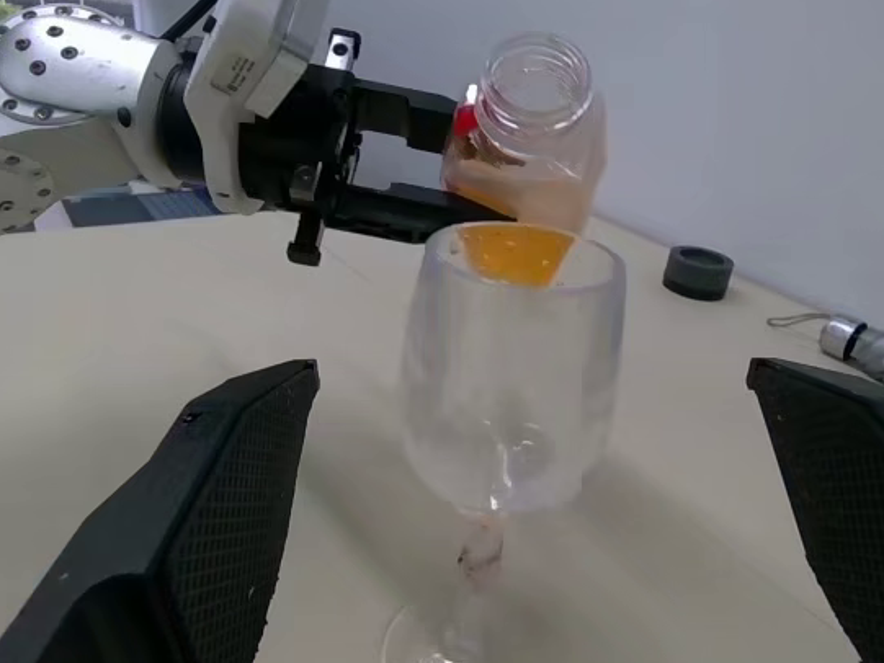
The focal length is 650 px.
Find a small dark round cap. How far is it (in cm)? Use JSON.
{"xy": [696, 273], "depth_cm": 64.1}
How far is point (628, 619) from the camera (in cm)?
28.7
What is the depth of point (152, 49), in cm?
24.9
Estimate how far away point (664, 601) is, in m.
0.299
